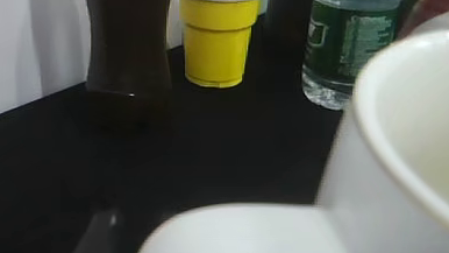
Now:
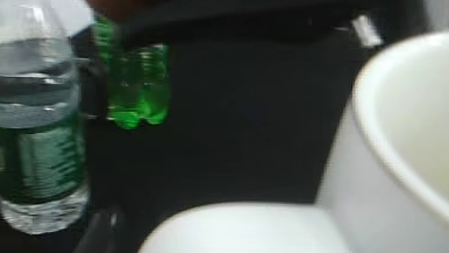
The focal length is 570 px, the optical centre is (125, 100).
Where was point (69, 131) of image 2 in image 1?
[389, 22]
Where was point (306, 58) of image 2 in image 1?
out of view
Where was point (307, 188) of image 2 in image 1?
out of view
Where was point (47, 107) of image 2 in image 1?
out of view
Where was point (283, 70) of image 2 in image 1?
out of view
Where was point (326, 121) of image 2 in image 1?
out of view
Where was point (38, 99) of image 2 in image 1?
out of view
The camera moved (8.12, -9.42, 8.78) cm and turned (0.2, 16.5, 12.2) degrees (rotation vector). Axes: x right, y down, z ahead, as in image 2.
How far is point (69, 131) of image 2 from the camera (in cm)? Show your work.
In image 1: (389, 22)
Lens distortion: small
Corrected for the turn = (389, 22) rotated by (-0.2, -16.5, -12.2) degrees = (190, -3)
Parallax in y = -3 - 131 = -134 px
Pixels from centre = -3 - 100 = -103 px
Depth = (focal length * move down - pixels from centre * move ahead) / parallax = (570 * (-9.42) - (-103) * 8.78) / (-134) = (-5369.4 - (-904.34)) / (-134) = -4465.06 / (-134) = 33.3 cm
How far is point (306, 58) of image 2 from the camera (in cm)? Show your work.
In image 1: out of view, so can't triangulate
Depth by eye ~ 58.1 cm
